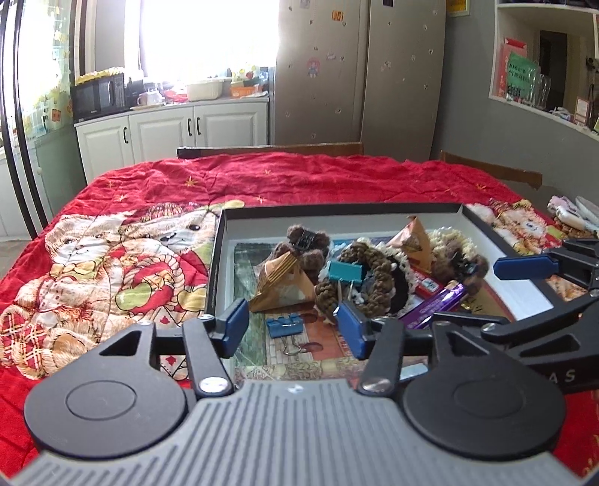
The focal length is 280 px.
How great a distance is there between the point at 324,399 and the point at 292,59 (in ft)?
4.450

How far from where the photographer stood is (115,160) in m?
1.532

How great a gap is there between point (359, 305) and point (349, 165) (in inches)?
15.01

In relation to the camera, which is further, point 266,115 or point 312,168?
point 266,115

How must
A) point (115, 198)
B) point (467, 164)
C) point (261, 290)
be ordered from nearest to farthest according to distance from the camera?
point (261, 290)
point (115, 198)
point (467, 164)

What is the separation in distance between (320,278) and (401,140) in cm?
139.8

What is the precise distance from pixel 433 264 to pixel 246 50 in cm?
204.9

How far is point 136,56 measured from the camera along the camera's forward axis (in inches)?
59.24

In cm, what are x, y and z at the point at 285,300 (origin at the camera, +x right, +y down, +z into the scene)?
(-0.9, 4.8, 20.8)

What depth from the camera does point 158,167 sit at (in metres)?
0.490

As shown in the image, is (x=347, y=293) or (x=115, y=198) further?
(x=115, y=198)

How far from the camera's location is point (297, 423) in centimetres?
4.8

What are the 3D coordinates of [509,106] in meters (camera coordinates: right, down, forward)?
(0.956, -0.592, 0.874)

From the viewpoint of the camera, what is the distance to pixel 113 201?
38.1 centimetres

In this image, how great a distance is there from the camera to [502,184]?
20.56 inches

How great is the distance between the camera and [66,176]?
4.763 ft

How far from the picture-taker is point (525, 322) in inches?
3.55

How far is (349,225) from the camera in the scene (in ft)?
1.038

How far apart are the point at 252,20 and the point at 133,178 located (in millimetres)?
1830

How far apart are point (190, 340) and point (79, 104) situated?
209.7cm

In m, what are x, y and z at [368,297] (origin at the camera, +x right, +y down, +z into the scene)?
(0.055, 0.046, 0.205)

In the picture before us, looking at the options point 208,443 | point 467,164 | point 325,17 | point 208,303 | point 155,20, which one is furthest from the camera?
point 155,20

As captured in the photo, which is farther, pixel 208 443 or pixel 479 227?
pixel 479 227
